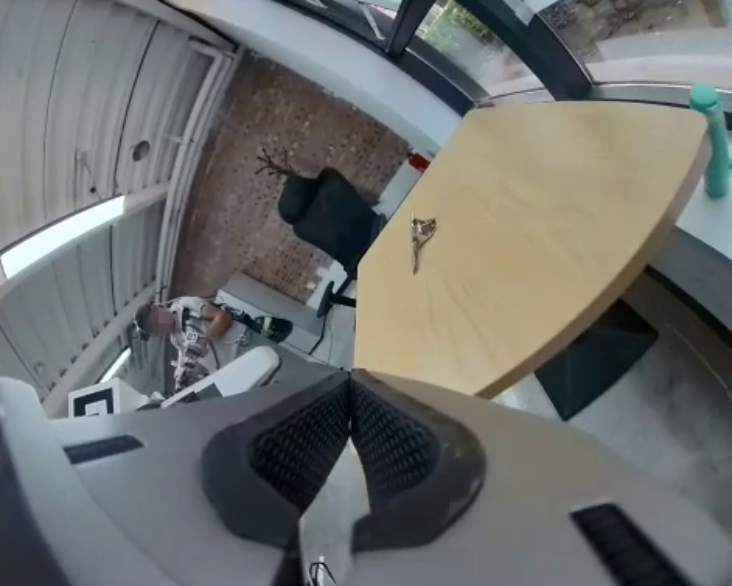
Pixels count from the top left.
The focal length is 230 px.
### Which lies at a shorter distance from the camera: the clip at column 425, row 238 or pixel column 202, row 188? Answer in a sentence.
When the clip at column 425, row 238 and pixel column 202, row 188 are compared by distance to the camera, the closer is the clip at column 425, row 238.

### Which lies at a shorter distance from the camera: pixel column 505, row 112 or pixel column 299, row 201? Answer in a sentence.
When pixel column 505, row 112 and pixel column 299, row 201 are compared by distance to the camera, the closer is pixel column 505, row 112.

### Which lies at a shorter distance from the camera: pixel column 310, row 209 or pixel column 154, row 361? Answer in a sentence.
When pixel column 310, row 209 and pixel column 154, row 361 are compared by distance to the camera, the closer is pixel column 310, row 209.

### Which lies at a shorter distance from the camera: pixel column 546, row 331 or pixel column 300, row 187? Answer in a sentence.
When pixel column 546, row 331 and pixel column 300, row 187 are compared by distance to the camera, the closer is pixel column 546, row 331.

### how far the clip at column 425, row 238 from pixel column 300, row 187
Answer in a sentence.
The direct distance between the clip at column 425, row 238 and pixel column 300, row 187 works out to 926 millimeters.

